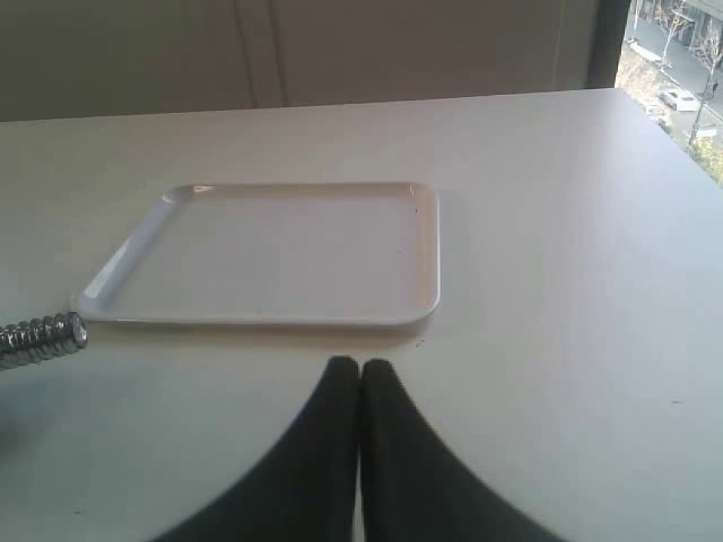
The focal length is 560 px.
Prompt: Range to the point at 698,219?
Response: 447 millimeters

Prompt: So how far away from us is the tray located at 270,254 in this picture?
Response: 461 millimeters

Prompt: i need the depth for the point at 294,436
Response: 83 millimeters

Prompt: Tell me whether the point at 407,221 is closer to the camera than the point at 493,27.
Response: yes

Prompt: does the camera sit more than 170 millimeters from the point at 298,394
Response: yes

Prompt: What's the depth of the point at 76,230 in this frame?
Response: 523 millimeters

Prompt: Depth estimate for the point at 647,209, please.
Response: 465 millimeters

